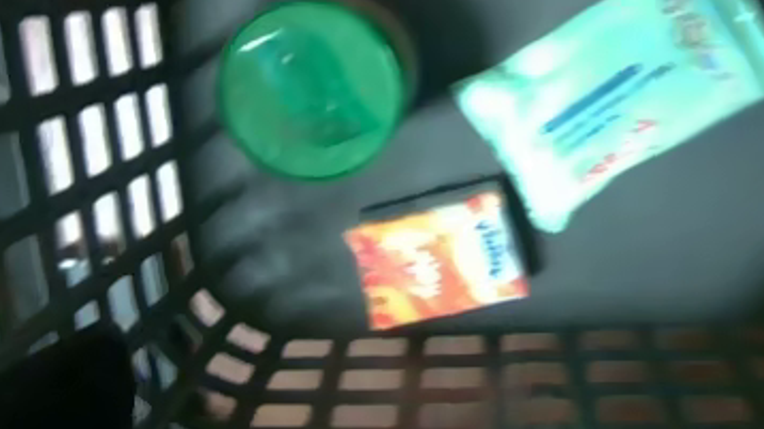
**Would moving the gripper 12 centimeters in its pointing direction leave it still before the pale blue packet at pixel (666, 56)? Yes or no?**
yes

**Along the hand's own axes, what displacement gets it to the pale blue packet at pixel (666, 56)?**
Go 3.6 inches to the right, 1.4 inches down and 8.2 inches forward.

